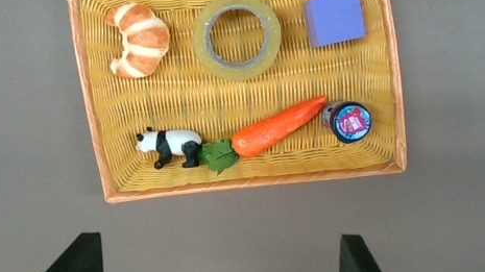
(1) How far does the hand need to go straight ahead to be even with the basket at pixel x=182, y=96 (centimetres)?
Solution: approx. 41.5cm
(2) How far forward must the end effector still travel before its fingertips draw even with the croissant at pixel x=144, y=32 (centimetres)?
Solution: approx. 37.4cm
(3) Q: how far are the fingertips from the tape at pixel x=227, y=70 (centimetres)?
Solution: approx. 38.8cm
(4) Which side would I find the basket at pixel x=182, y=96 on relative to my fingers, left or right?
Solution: left
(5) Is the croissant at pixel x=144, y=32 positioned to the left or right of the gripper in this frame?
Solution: left
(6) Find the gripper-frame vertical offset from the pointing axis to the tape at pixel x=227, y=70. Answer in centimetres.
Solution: up: 7.6cm
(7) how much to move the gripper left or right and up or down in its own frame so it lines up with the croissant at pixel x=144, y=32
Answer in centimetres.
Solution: left: 12.3cm, then up: 12.5cm
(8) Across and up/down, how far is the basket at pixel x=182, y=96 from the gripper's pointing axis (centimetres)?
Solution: left: 8.2cm, then up: 3.9cm
